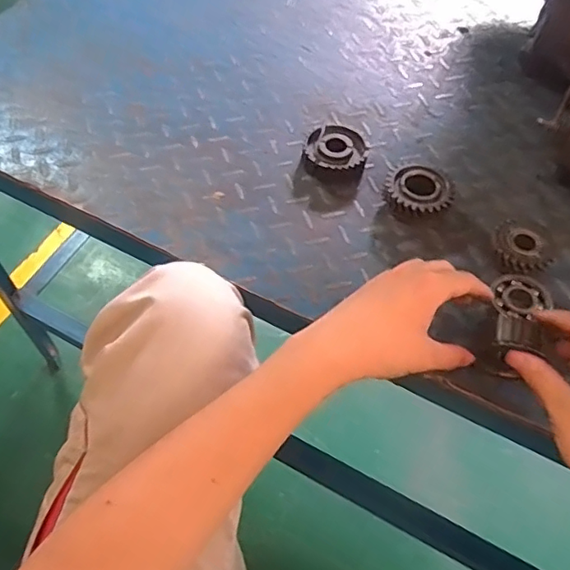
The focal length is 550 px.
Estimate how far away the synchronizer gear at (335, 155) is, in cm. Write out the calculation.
Endpoints: (301, 155), (368, 155)
Actual size: about 7.3 cm
Size in pixels = 368 - 301 = 67 px
Depth = focal length * actual size / size in pixels = 550 * 7.3 / 67 = 59.9 cm
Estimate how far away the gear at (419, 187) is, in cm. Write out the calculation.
Endpoints: (383, 190), (454, 190)
Actual size: about 7.2 cm
Size in pixels = 454 - 383 = 71 px
Depth = focal length * actual size / size in pixels = 550 * 7.2 / 71 = 55.8 cm
